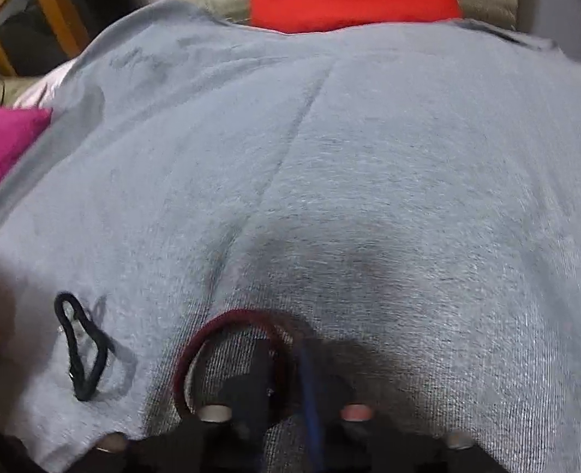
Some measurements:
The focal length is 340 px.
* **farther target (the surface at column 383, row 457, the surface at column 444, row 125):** the surface at column 444, row 125
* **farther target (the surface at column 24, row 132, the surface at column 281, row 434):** the surface at column 24, row 132
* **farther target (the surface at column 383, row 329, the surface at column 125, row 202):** the surface at column 125, row 202
